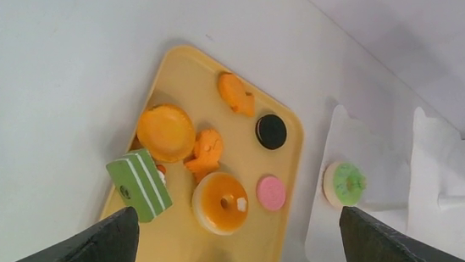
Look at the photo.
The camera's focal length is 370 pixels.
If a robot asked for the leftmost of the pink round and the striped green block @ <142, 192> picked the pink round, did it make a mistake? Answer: Yes
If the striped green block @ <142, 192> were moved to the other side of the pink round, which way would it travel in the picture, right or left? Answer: Right
